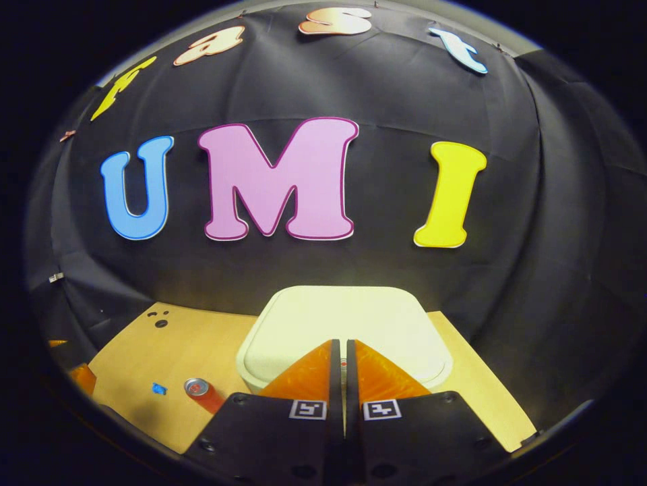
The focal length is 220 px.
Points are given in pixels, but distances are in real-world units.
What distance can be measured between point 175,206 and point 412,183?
572 millimetres

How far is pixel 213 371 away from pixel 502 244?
0.902m

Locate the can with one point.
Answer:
(201, 393)

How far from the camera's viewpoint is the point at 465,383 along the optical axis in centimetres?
30.0

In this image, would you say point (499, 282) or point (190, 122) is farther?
point (499, 282)

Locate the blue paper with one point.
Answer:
[159,389]

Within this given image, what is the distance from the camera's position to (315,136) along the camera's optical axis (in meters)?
0.389

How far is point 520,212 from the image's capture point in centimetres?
44.4

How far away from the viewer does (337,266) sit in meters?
0.522

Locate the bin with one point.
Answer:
[342, 325]

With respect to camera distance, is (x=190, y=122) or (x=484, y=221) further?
(x=484, y=221)

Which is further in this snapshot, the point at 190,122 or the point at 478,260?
the point at 478,260

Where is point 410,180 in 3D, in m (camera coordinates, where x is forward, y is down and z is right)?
(0.426, -0.156, 0.185)

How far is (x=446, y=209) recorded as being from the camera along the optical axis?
1.478ft

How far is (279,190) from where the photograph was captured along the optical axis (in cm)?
43.8

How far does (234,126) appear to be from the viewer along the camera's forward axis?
1.234 ft

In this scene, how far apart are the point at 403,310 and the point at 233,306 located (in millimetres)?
557

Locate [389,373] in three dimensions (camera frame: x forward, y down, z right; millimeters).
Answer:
(91, 78, 33)

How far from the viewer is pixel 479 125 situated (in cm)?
35.3

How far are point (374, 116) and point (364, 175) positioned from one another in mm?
151
